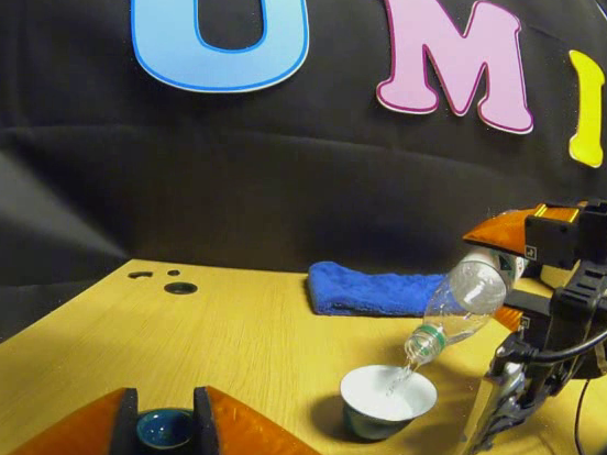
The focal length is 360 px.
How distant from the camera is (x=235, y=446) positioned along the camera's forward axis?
0.301 feet

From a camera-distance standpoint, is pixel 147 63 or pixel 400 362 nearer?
pixel 400 362

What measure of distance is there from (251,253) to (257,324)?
0.219m

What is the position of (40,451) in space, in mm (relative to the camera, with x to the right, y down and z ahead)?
(-69, 80, 63)

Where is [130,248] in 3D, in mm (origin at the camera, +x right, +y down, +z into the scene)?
(-348, 51, 648)

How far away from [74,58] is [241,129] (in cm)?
32.8

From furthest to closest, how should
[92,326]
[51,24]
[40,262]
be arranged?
[40,262], [51,24], [92,326]

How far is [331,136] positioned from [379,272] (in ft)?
0.991

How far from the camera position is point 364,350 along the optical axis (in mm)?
417

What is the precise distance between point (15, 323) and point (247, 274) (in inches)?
19.95

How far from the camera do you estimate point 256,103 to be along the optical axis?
20.84 inches

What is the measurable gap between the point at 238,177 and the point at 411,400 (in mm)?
465

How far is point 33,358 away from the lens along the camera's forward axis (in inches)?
9.88

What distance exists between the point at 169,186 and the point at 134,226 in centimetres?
13.0

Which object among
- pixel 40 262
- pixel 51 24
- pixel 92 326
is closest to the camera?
pixel 92 326

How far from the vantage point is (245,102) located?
0.525 metres

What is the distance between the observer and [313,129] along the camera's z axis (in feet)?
1.828

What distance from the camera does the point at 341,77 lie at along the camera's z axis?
0.532 metres

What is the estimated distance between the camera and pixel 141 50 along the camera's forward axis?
0.459 m

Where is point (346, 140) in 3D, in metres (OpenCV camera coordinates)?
(0.080, -0.158, 0.569)

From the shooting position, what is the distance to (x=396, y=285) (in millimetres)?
639

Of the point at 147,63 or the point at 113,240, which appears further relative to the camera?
the point at 113,240
